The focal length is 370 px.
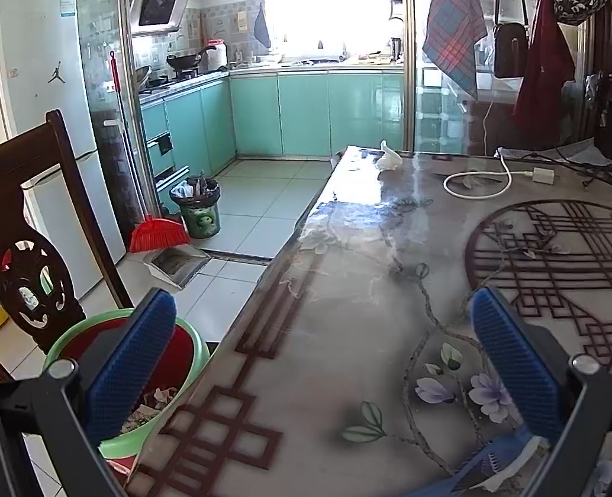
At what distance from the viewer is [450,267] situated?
41.9 centimetres

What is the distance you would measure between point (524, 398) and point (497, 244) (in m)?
0.428

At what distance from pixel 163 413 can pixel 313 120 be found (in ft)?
8.796

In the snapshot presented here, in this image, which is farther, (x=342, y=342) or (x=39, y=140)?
(x=39, y=140)

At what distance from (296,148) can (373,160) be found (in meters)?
2.232

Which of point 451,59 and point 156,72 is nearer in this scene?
point 451,59

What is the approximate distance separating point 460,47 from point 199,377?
114.5 cm

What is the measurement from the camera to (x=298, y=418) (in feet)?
0.898

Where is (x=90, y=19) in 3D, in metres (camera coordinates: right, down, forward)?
(-1.092, -1.055, 1.295)

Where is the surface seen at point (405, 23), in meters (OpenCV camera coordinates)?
(0.332, -0.743, 1.016)

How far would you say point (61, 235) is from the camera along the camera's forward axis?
4.572ft

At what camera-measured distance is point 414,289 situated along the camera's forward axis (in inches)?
15.54

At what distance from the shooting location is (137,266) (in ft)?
5.765

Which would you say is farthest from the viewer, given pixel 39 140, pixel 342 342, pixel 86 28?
pixel 86 28

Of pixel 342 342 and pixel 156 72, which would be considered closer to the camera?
pixel 342 342

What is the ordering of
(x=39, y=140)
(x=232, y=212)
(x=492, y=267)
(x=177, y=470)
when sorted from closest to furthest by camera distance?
(x=177, y=470) < (x=492, y=267) < (x=39, y=140) < (x=232, y=212)

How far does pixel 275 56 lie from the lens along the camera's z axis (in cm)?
291.2

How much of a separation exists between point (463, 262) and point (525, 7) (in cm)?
102.6

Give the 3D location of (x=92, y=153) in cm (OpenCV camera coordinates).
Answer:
(-104.1, -41.2, 149.9)

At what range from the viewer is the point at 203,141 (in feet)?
8.192

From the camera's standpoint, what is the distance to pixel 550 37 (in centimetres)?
78.5

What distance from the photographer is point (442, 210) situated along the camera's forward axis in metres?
0.537

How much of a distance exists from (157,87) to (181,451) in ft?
7.700
